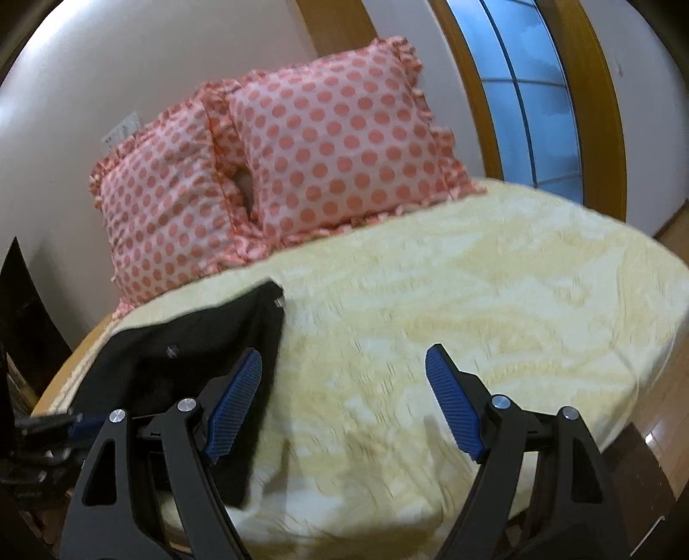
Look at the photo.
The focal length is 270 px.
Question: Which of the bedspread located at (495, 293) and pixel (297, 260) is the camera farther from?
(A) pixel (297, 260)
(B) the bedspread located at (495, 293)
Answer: A

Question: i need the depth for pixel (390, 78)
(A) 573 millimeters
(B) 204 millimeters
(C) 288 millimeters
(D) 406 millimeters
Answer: D

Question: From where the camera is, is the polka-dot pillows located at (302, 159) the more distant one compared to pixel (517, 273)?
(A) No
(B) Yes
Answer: B

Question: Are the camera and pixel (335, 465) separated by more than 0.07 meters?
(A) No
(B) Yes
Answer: B

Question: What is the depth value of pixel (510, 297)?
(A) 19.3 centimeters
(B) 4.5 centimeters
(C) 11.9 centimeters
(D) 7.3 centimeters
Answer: A

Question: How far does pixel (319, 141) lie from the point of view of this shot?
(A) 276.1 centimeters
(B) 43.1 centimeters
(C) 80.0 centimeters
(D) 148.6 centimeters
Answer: B

